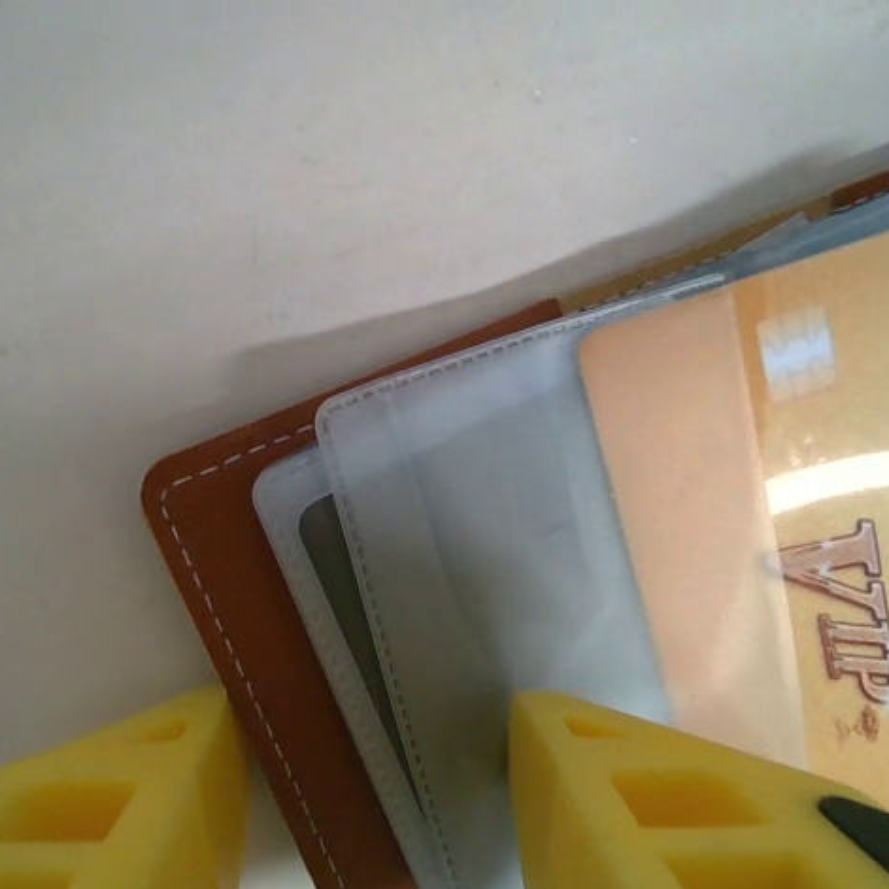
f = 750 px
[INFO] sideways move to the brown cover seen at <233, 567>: Left 0.7 inches.
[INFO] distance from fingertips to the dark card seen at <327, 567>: 0.9 inches.
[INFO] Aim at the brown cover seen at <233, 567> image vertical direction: Up.
